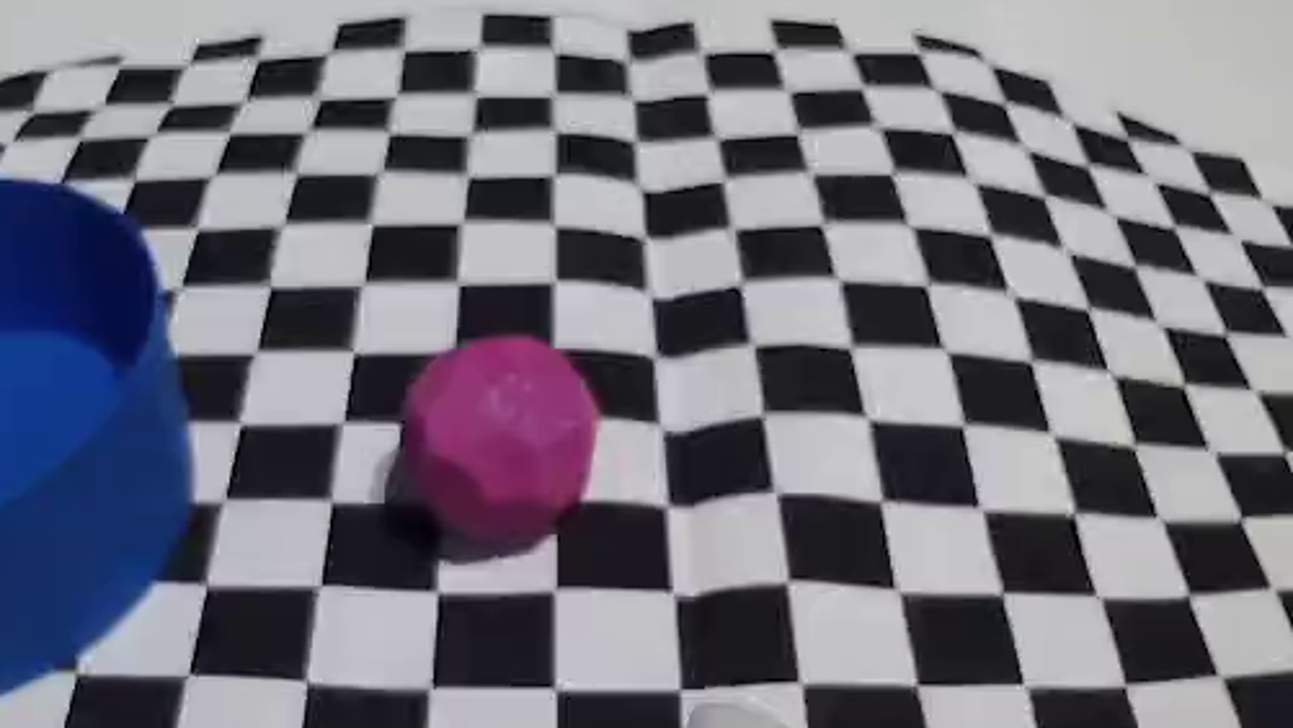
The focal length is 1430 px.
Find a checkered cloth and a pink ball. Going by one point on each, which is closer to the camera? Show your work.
Checkered cloth: at (927, 344), depth ≈ 28.1 cm
Pink ball: at (499, 411), depth ≈ 22.6 cm
Depths: 22.6 < 28.1
Answer: pink ball
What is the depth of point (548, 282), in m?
0.292
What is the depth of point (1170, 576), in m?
0.247
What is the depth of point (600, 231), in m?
0.306
